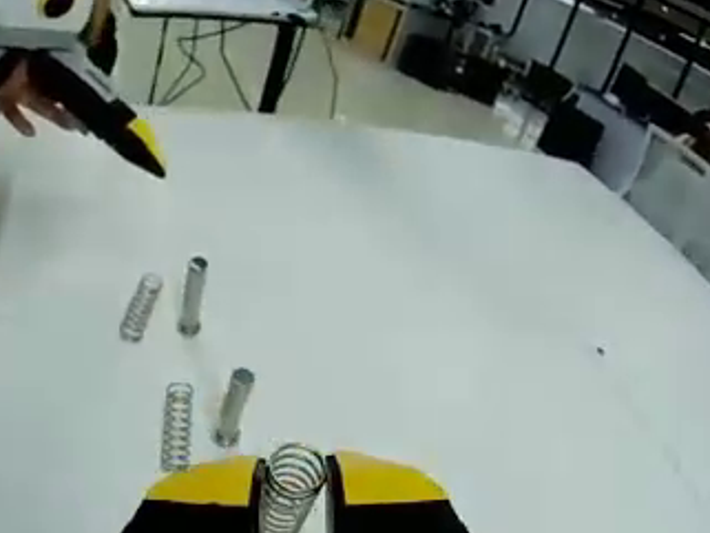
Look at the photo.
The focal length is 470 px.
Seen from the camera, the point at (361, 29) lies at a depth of 192.3 in.
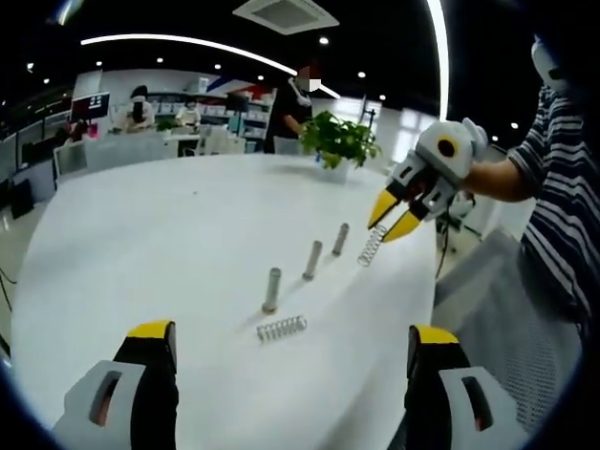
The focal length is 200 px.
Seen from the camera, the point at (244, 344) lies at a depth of 6.6 in.
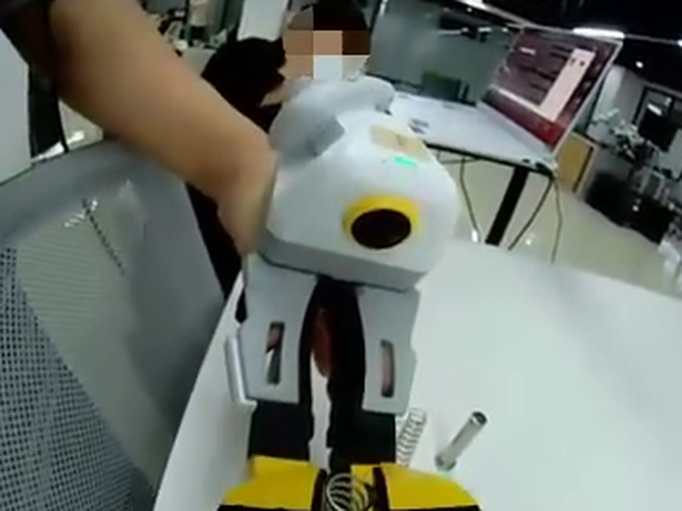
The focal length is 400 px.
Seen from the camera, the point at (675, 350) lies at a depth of 19.0 in.
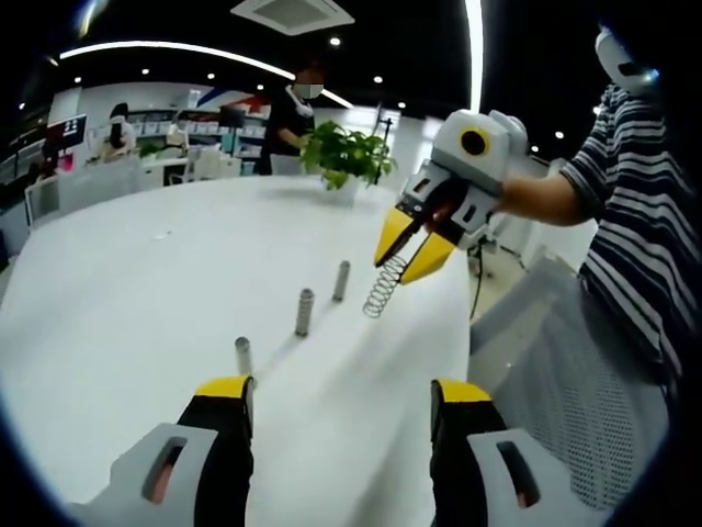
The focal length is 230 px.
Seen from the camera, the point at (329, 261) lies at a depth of 16.6 in.
